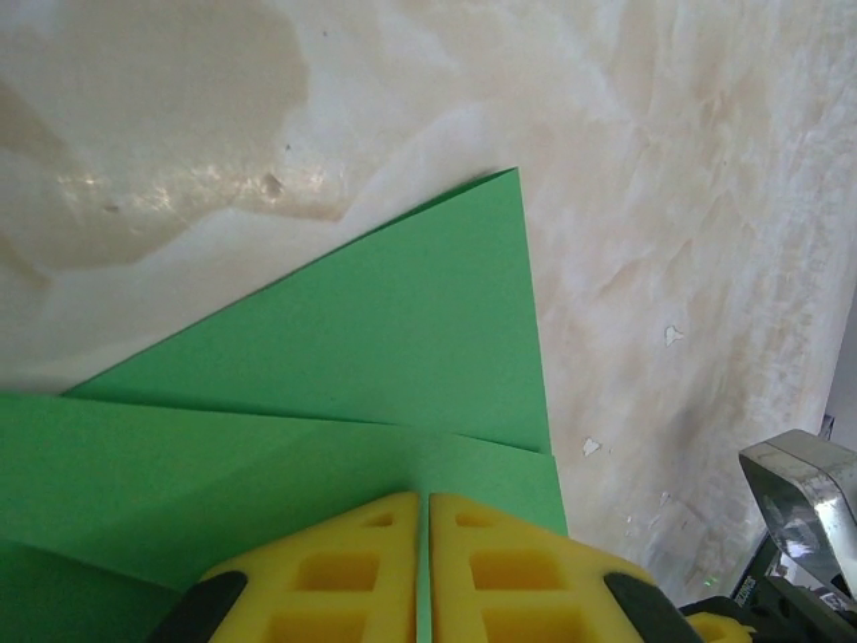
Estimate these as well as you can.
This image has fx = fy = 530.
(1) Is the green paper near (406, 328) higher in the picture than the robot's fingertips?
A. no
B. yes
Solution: B
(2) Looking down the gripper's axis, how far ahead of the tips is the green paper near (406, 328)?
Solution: 0.007 m
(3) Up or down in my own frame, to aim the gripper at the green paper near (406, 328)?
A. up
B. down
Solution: A
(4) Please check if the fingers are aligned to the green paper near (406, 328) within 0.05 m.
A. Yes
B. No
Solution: A
